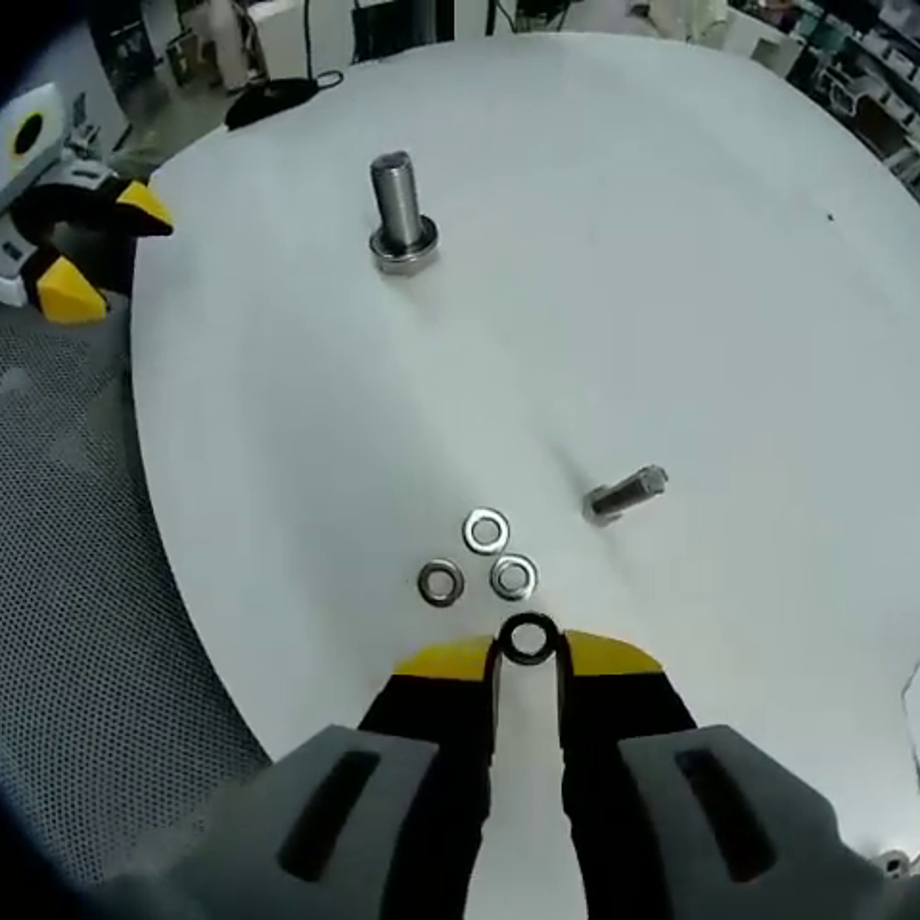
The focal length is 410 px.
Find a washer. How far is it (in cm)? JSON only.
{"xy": [512, 560], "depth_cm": 16.5}
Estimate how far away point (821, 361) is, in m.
0.206
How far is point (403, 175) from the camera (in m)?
0.142
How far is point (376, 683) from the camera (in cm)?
14.8
